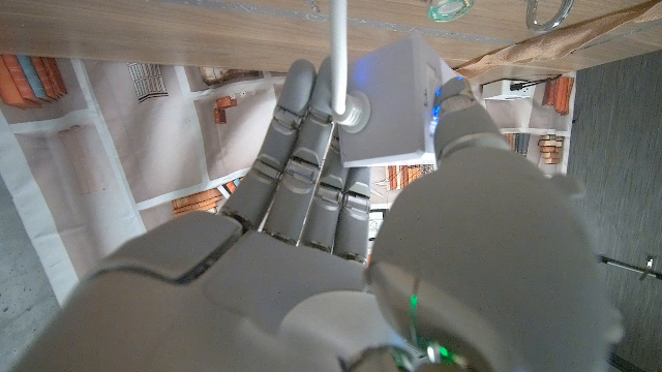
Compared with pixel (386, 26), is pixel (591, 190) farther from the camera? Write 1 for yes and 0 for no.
1
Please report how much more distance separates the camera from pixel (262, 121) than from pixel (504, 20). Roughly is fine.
by 210 millimetres
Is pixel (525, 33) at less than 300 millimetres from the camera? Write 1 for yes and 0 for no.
0
